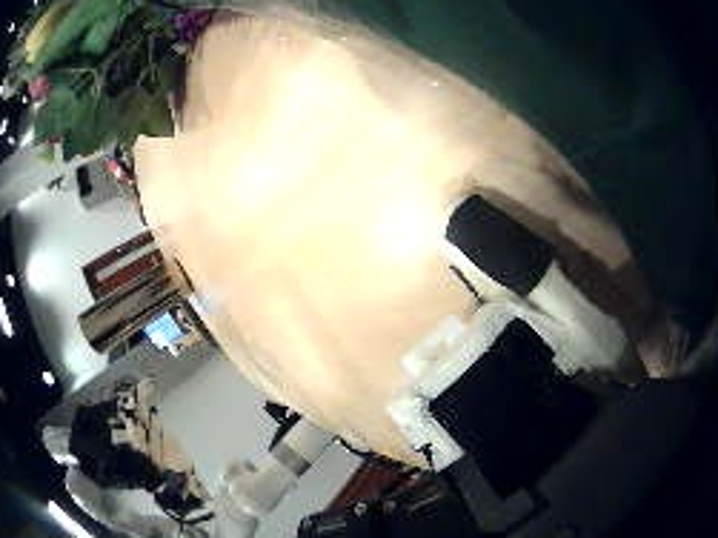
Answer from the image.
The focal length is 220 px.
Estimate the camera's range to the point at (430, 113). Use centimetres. 5.0
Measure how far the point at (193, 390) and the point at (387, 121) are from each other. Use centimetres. 346.8
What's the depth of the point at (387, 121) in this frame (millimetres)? 57
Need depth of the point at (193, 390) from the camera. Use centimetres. 216.1
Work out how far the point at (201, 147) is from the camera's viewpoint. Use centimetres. 11.9
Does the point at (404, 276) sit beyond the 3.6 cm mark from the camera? yes
